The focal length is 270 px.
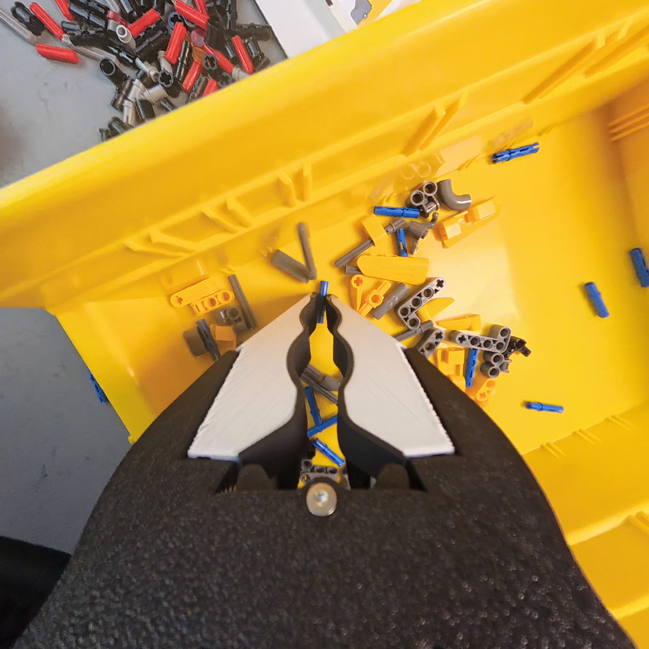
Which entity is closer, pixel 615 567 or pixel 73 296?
pixel 73 296

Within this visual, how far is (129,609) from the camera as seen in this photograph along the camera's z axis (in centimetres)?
3.9

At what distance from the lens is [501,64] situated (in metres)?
0.067

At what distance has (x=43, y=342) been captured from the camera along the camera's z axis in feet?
0.503

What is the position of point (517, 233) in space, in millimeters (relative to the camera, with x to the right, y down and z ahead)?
(109, -51, 154)

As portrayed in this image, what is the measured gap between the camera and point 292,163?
72 millimetres

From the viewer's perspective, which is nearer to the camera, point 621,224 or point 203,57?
point 203,57

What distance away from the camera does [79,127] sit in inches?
5.36

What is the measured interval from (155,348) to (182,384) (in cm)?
2.2

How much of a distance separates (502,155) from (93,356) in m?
0.212

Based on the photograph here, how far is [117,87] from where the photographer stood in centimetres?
13.0

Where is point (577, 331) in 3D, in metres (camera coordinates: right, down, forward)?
(0.156, 0.004, 0.167)

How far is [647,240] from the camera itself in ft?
0.509

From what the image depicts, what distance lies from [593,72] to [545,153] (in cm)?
6.1

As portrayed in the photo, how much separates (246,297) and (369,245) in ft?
0.241

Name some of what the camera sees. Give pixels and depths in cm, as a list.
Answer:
- yellow bin [245, 140]: 5.6 cm
- short blue pin [323, 288]: 14.8 cm

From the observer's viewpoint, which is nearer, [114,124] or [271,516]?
[271,516]

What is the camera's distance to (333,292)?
6.09 inches
